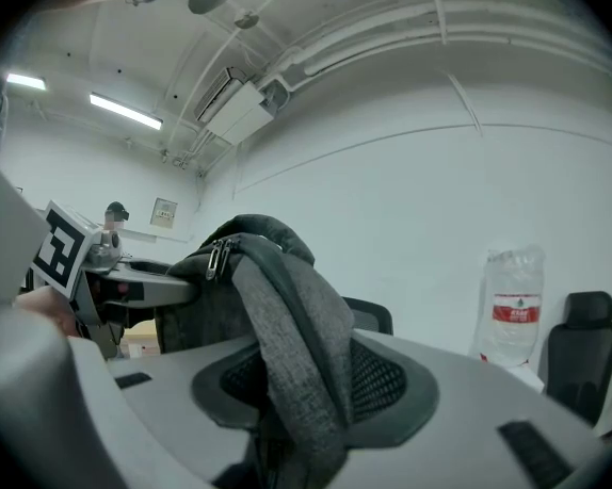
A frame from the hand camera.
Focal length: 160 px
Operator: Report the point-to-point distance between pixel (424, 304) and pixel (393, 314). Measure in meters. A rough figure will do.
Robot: ~0.16 m.
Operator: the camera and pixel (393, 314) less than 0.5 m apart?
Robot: No.
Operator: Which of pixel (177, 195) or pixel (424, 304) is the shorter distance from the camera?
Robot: Pixel (424, 304).
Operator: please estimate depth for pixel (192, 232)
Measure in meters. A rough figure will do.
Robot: ~2.87 m.
